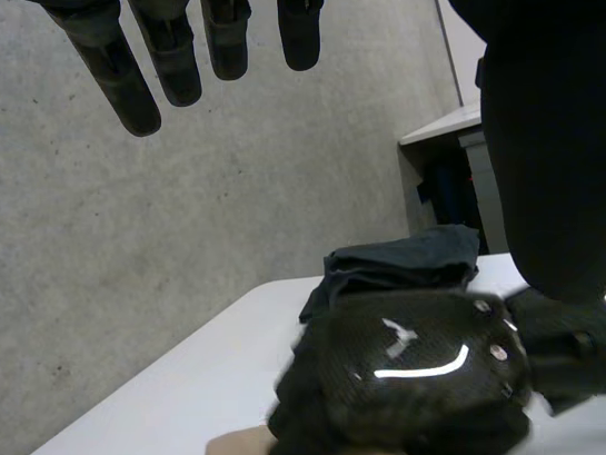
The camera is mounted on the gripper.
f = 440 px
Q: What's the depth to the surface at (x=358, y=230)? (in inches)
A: around 53.9 in
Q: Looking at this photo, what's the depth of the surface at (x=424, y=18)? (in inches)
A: around 88.2 in
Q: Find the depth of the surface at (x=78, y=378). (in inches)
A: around 25.1 in
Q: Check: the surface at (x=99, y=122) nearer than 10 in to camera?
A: no
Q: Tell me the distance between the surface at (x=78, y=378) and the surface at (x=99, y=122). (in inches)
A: around 15.9 in
